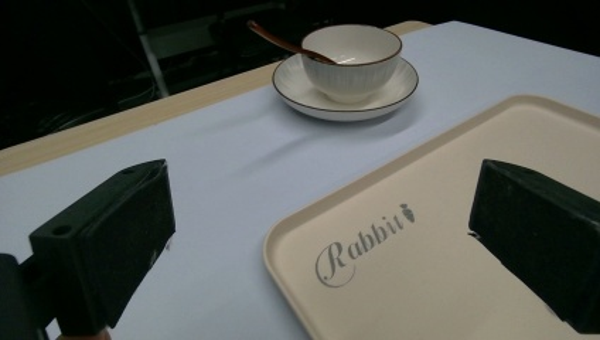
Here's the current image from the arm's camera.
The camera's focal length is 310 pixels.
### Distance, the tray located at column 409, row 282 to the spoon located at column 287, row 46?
Just about 24 cm.

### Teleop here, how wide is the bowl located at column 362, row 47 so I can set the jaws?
The bowl located at column 362, row 47: about 10 cm.

